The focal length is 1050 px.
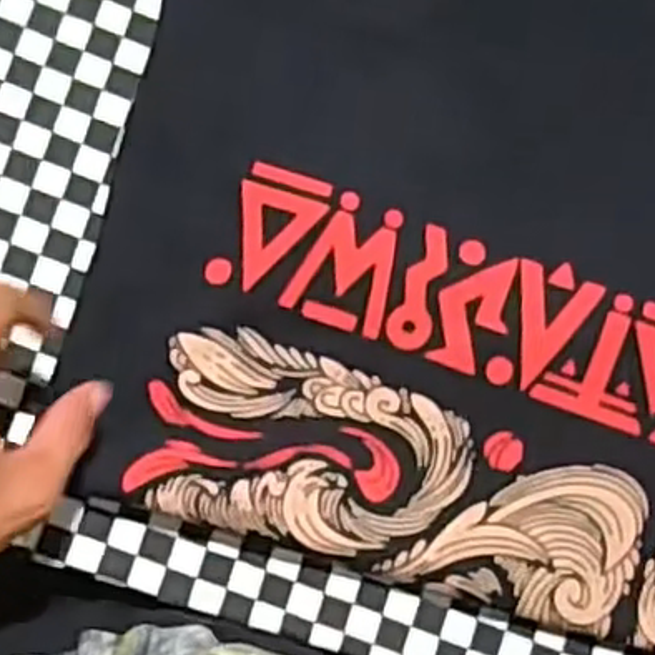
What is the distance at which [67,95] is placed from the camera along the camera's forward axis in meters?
0.486

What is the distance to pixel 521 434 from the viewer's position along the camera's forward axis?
465mm

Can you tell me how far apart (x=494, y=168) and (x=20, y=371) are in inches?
9.09

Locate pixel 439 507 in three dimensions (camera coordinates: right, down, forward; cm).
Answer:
(5.0, 8.0, 46.1)

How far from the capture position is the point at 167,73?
1.567 ft

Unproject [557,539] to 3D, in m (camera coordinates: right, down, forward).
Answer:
(0.104, 0.095, 0.465)

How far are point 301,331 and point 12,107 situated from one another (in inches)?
6.56

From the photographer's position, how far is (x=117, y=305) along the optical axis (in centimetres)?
46.4

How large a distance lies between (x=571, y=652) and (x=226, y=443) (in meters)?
0.184

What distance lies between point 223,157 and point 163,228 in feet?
0.137

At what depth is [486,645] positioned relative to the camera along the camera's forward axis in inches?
18.41

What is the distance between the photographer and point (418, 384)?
0.466 m

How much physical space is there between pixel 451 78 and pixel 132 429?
0.703 feet

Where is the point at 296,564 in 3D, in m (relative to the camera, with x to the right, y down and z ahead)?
(-0.013, 0.106, 0.467)

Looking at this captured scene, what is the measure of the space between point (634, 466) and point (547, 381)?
0.057 m

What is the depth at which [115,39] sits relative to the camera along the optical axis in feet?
1.614

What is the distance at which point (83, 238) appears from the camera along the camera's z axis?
1.562 ft

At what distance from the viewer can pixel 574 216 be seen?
0.478 metres
